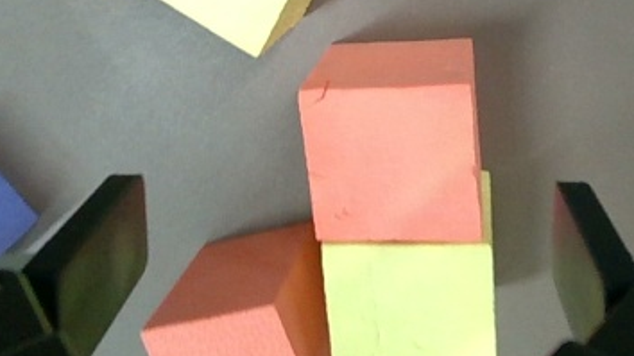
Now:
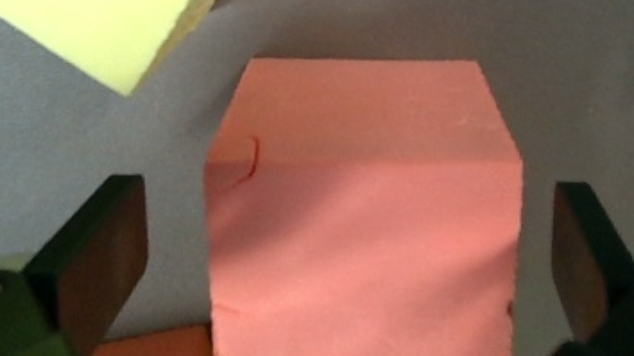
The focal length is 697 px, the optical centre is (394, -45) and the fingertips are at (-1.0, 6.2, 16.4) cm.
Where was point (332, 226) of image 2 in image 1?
[369, 125]
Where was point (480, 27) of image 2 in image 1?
[467, 18]
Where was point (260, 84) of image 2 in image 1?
[334, 56]
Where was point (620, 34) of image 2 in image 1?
[558, 14]
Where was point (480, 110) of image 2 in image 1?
[459, 62]
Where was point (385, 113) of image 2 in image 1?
[403, 66]
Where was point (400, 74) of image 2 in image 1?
[417, 47]
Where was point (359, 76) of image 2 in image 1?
[393, 50]
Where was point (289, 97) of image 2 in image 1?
[349, 61]
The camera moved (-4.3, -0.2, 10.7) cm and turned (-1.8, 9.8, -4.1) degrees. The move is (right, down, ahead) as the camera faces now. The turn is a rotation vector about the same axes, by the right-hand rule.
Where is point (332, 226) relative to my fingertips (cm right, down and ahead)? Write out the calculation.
In image 1: (369, 125)
Lens distortion: small
Without the rotation = (369, 125) rotated by (1.8, -9.8, 4.1) degrees = (237, 99)
Disparity in y = 99 − 226 = -127 px
Pixels from centre = 99 − (-45) = 144 px
Depth = (focal length × move down − pixels from centre × move ahead) ÷ disparity = (697 × (-0.2) − 144 × 10.7) ÷ (-127) = (-139.4 − 1540.8) ÷ (-127) = -1680.2 ÷ (-127) = 13.2 cm
Right of the camera = (x − centre x) × depth ÷ focal length = (332 − 394) × 13.2 ÷ 697 = -1.2 cm
Down from the camera = (y − centre y) × depth ÷ focal length = (226 − (-45)) × 13.2 ÷ 697 = 5.1 cm
Offset = (right, down, depth) − fingertips = (-1.2, 5.1, 13.2) − (-1.0, 6.2, 16.4) = (-0.2, -1.1, -3.2) cm
Between the fingers? maybe
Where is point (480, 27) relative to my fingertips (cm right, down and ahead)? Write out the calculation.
In image 1: (467, 18)
Lens distortion: small
Without the rotation = (467, 18) rotated by (1.8, -9.8, 4.1) degrees = (344, -3)
Disparity in x = 344 − 480 = -136 px
Pixels from centre = 344 − 394 = -50 px
Depth = (focal length × move right − pixels from centre × move ahead) ÷ disparity = (697 × (-4.3) − (-50) × 10.7) ÷ (-136) = (-2997.1 − (-535)) ÷ (-136) = -2462.1 ÷ (-136) = 18.1 cm
Right of the camera = (x − centre x) × depth ÷ focal length = (480 − 394) × 18.1 ÷ 697 = 2.2 cm
Down from the camera = (y − centre y) × depth ÷ focal length = (27 − (-45)) × 18.1 ÷ 697 = 1.9 cm
Offset = (right, down, depth) − fingertips = (2.2, 1.9, 18.1) − (-1.0, 6.2, 16.4) = (3.2, -4.3, 1.7) cm
Between the fingers? no
